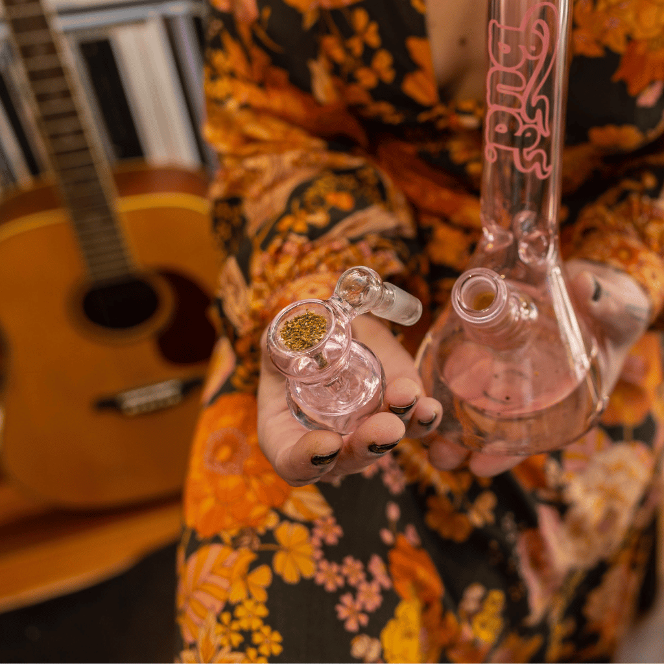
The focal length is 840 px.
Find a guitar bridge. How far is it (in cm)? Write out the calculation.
Location: (149, 397)
Edge pixels: (98, 409), (201, 384)
Apparent size = √((201 − 98)² + (409 − 384)²) = 106 px
True size ≈ 13.6 cm
Depth = focal length × true size / apparent size = 840 × 13.6 / 106 = 107.8 cm
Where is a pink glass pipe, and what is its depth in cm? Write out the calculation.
Location: (336, 356)
Edge pixels: (306, 426), (375, 272)
Apparent size = √((375 − 306)² + (426 − 272)²) = 169 px
True size ≈ 8.8 cm
Depth = focal length × true size / apparent size = 840 × 8.8 / 169 = 43.7 cm
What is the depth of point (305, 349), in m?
0.410
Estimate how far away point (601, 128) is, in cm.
58.8
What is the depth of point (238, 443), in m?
0.602
